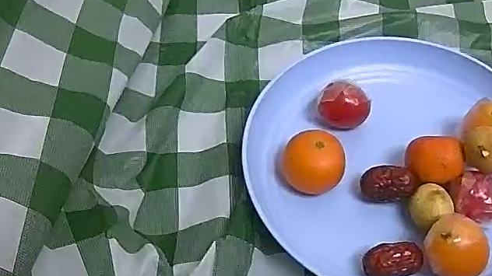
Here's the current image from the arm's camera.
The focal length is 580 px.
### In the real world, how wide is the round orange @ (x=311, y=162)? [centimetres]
Maybe 3.8 centimetres.

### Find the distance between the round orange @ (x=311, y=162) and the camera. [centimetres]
It's about 33.1 centimetres away.

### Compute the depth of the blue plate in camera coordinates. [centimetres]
Approximately 38.2 centimetres.

